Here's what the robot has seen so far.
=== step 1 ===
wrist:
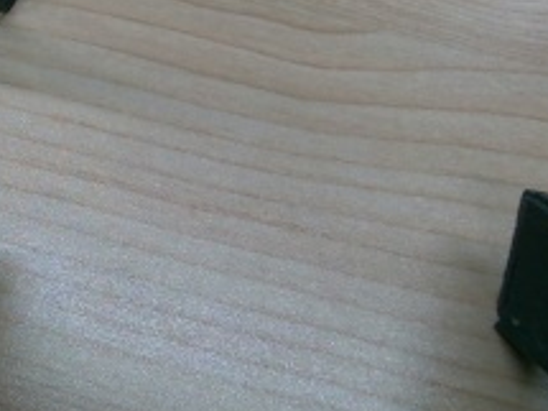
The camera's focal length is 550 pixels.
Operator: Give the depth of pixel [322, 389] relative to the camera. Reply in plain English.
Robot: It's about 9.5 cm away.
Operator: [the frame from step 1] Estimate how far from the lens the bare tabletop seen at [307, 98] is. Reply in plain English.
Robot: I'd estimate 11.7 cm.
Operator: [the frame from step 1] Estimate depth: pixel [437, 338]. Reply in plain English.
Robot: Roughly 10.1 cm.
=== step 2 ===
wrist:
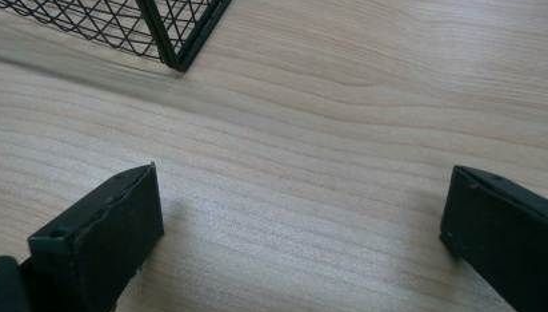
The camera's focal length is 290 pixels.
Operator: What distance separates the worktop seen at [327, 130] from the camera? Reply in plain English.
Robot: That's 11.3 cm.
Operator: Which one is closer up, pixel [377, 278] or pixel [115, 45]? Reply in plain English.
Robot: Closer: pixel [377, 278]
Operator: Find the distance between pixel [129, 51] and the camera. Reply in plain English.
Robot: Approximately 13.1 cm.
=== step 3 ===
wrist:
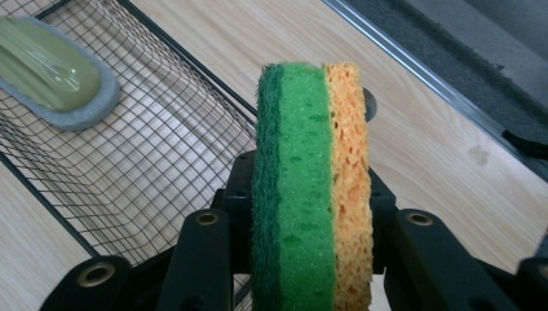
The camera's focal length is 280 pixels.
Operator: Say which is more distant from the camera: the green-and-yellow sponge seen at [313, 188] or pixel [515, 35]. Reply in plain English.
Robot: Pixel [515, 35] is the farther one.
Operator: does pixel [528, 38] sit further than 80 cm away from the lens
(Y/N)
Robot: Y
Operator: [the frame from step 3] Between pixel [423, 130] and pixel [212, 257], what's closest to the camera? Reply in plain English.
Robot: Pixel [212, 257] is in front.
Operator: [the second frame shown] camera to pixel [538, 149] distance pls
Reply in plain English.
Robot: I'd estimate 11.0 cm.
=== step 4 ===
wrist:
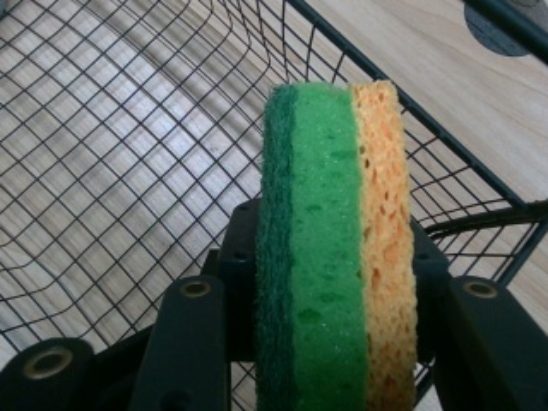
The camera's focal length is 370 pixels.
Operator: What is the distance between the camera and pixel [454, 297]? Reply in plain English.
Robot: I'd estimate 7.0 cm.
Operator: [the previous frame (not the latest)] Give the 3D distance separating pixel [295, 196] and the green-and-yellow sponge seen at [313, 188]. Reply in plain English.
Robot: Roughly 0.5 cm in a straight line.
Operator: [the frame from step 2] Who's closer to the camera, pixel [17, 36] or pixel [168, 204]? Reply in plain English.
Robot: Pixel [168, 204] is nearer the lens.
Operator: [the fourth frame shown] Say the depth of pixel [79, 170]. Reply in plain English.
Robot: Approximately 17.4 cm.
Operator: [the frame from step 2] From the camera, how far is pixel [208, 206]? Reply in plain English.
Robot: Somewhere near 9.9 cm.
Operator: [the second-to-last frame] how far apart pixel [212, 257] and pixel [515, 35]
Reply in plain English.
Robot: It comes to 161.0 cm.
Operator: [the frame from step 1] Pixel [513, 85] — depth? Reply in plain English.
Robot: Estimated at 12.7 cm.
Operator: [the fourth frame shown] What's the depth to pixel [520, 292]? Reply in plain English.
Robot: 17.1 cm, roughly.
